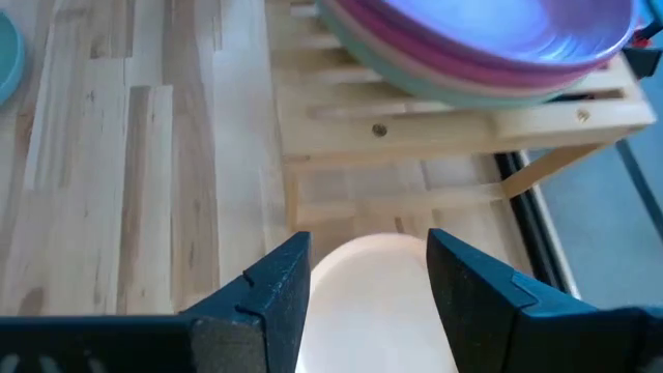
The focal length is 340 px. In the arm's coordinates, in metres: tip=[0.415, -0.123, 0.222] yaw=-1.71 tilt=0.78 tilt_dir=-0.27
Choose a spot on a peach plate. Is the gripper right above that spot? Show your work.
Peach plate: pixel (378, 300)
Going straight down, the gripper lands at: (316, 303)
Gap right in the image: about 0.060 m
Gap up in the image: about 0.002 m
Image right, in the arm's axes = (cos(yaw), sin(yaw)) = (cos(-1.71), sin(-1.71)) = (-0.139, -0.990)
Image up, in the arm's axes = (-sin(yaw), cos(yaw)) = (0.990, -0.139)
Move = gap right * image right + gap up * image up = 0.060 * (-0.139, -0.990) + 0.002 * (0.990, -0.139) = (-0.006, -0.060) m
Goal = tip + move = (0.415, -0.123) + (-0.006, -0.060) = (0.409, -0.183) m
Length of the move = sqrt((-0.006)^2 + (-0.060)^2) = 0.060 m
Lined up (within 0.02 m)? 0.060 >= 0.02, so no
